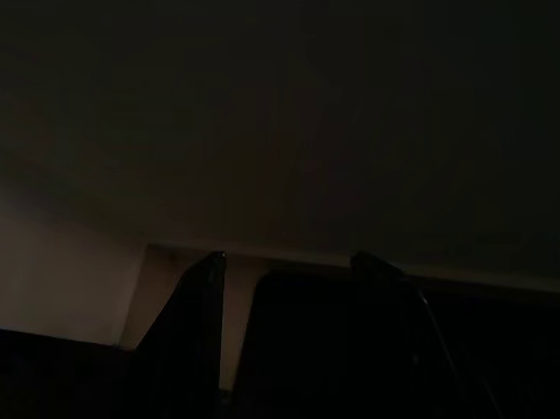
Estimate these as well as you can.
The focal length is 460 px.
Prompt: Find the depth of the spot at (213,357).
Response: 3.1 inches

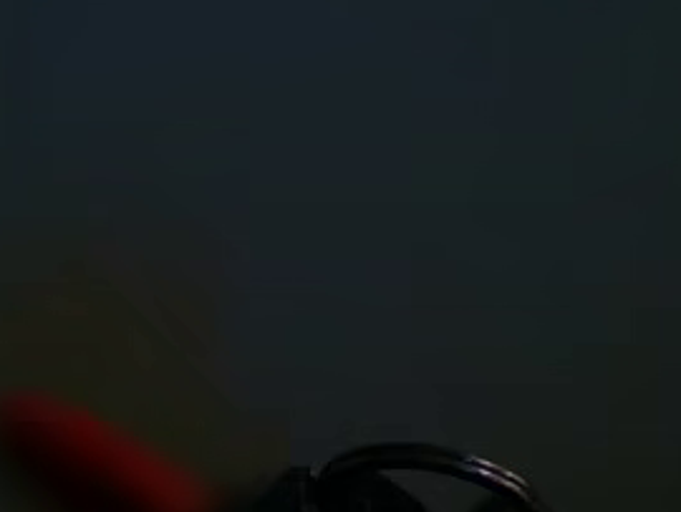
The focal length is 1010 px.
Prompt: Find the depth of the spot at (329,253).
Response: 16.3 inches

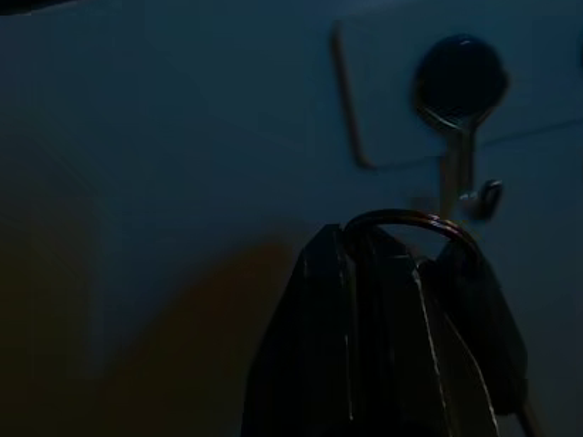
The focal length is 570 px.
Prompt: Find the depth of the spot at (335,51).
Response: 5.1 inches

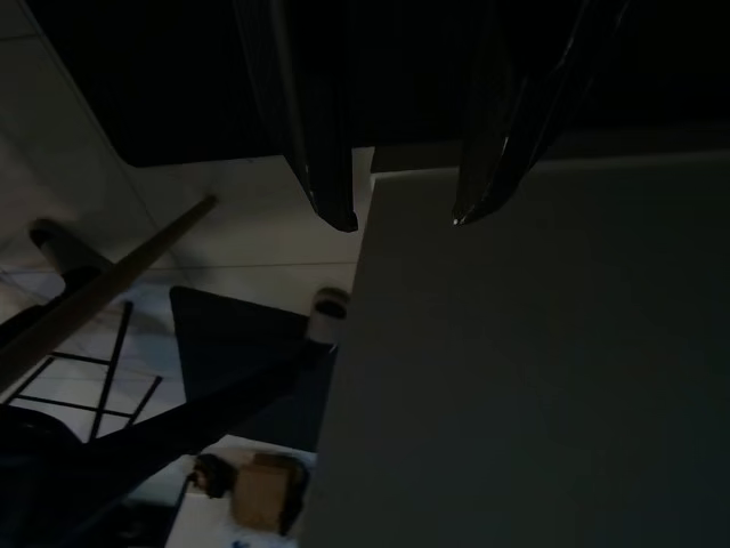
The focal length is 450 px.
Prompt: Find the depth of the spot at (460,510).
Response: 15.0 inches

